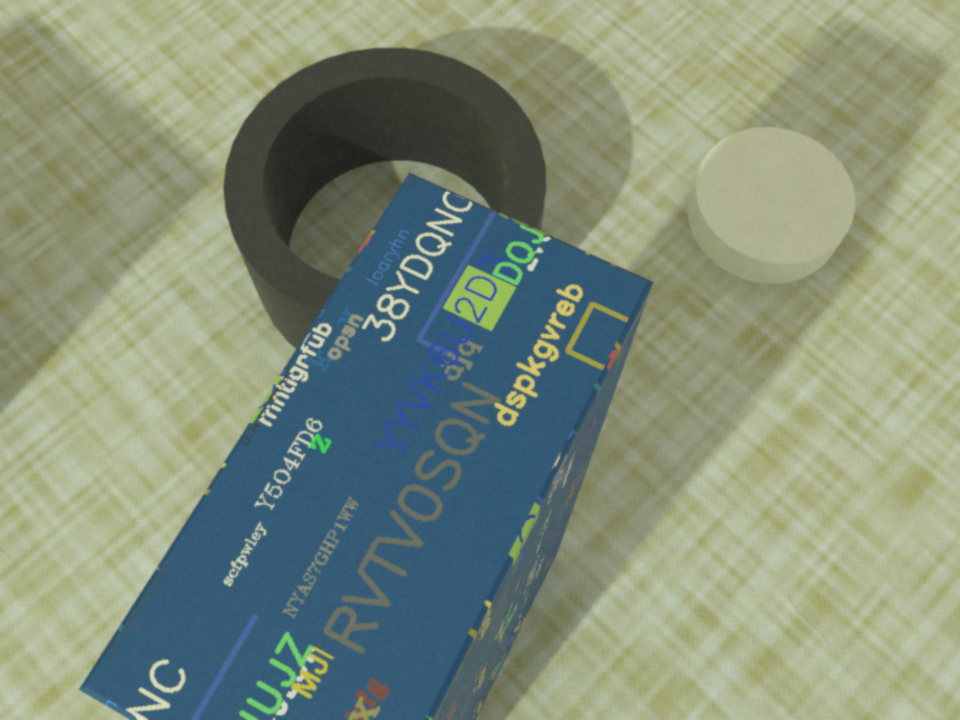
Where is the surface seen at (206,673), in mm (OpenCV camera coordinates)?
(-34, 39, 128)

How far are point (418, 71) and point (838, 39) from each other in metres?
0.176

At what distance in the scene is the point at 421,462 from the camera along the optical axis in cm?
13.9

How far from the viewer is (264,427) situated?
141mm

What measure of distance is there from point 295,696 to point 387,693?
11 mm

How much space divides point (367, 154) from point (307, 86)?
4.4cm

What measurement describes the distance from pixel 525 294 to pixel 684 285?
0.722 ft

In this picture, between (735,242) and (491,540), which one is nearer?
(491,540)

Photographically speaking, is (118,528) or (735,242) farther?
(735,242)

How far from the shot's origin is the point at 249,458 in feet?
0.456

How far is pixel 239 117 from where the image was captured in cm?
38.5

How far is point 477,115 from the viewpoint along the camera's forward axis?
33.1cm

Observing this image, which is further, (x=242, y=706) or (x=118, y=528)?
(x=118, y=528)

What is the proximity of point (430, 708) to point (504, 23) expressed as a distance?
0.327 m

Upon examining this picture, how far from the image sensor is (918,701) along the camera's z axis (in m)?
0.305

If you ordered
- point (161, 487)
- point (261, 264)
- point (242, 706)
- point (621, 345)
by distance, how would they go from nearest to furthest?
point (242, 706), point (621, 345), point (261, 264), point (161, 487)

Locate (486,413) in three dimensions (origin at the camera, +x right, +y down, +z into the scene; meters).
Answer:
(0.001, 0.007, 0.142)

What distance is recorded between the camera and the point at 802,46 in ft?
1.310

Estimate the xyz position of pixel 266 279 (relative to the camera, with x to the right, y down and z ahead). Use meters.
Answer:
(-0.063, -0.024, 0.305)

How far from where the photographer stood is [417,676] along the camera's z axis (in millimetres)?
128

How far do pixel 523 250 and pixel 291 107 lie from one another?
20.0 centimetres

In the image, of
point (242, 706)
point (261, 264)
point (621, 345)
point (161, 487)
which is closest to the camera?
point (242, 706)

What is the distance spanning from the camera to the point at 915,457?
33.5cm
